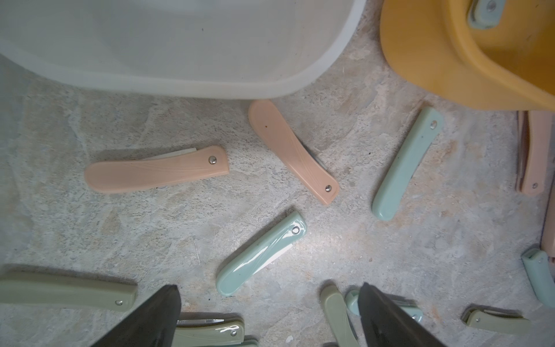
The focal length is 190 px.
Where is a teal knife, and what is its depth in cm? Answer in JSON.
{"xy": [272, 245], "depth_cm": 16.9}
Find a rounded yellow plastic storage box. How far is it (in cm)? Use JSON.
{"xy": [490, 69], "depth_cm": 9.8}
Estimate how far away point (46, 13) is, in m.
0.11
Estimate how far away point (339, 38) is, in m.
0.09
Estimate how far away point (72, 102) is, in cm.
13.1
